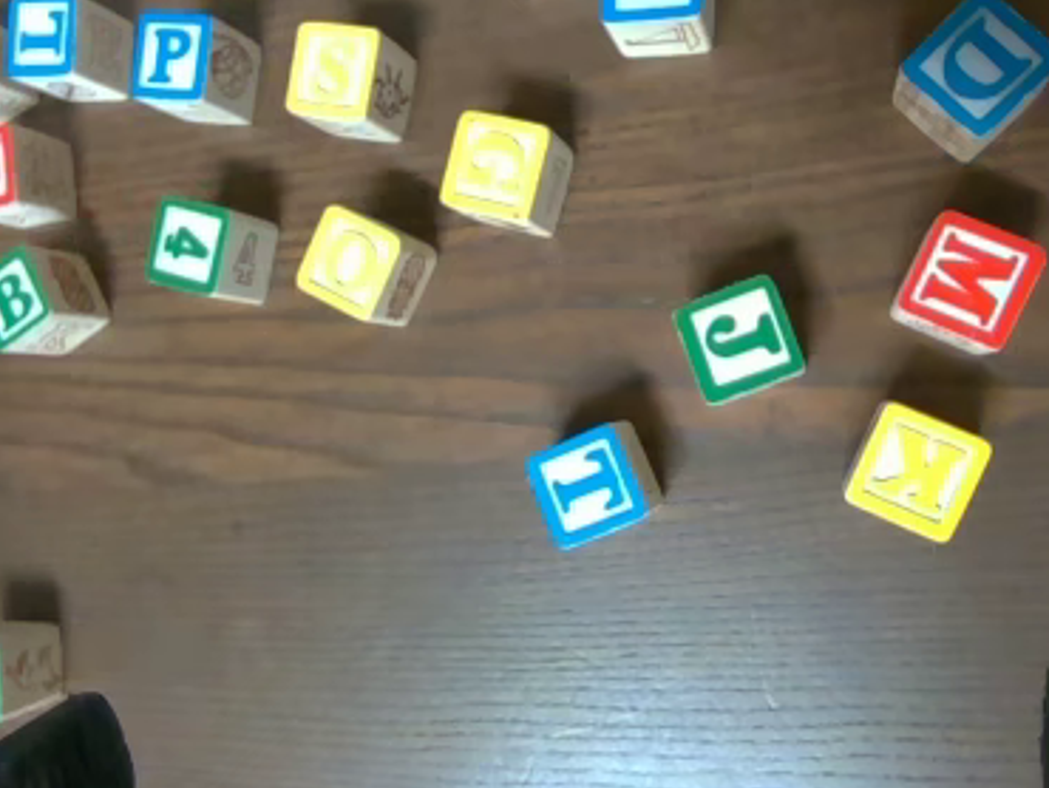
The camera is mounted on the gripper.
For the yellow block at x=920, y=466 to have a larger x coordinate than the green-framed cube at x=735, y=335, which way must the x-axis increase across the image: left or right?
right
Which of the image's two halves, right or left, should you print if you want the green-framed cube at x=735, y=335 out of the print?
left
If the image were rotated a full 360 degrees, which side would the yellow block at x=920, y=466 be on, right or left?
right
